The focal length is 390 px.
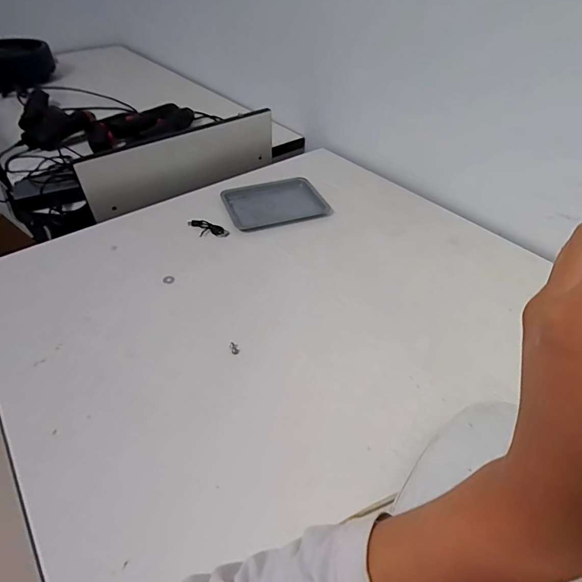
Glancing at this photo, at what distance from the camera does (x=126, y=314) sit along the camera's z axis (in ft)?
1.552

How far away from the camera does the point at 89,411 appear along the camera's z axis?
15.49 inches

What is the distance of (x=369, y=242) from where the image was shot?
0.589 m

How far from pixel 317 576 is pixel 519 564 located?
0.099 meters

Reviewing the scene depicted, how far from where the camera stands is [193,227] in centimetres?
62.3

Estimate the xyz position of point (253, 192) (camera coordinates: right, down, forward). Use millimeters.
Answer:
(-69, -183, 712)

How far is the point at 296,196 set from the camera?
27.31 inches

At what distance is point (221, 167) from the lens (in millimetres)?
785

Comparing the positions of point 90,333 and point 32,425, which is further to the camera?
point 90,333

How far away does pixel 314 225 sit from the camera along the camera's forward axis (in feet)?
2.066

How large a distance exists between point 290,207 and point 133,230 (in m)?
0.259

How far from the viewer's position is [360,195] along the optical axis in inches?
27.47

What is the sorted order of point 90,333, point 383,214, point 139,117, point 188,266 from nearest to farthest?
point 90,333, point 188,266, point 383,214, point 139,117

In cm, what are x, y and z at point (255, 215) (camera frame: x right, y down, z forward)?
(-6.0, -12.7, 65.3)

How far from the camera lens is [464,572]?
14.9 cm

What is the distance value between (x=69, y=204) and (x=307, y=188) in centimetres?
41.9

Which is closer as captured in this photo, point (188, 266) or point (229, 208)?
point (188, 266)

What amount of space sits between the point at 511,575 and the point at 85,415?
38.0 cm

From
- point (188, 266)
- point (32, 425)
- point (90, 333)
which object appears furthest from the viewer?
point (188, 266)

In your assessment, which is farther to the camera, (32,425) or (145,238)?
(145,238)

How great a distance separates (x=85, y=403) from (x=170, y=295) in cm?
16.5

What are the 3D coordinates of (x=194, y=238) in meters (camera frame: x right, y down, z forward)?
(-0.151, -0.083, 0.602)

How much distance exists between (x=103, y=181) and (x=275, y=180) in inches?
11.84
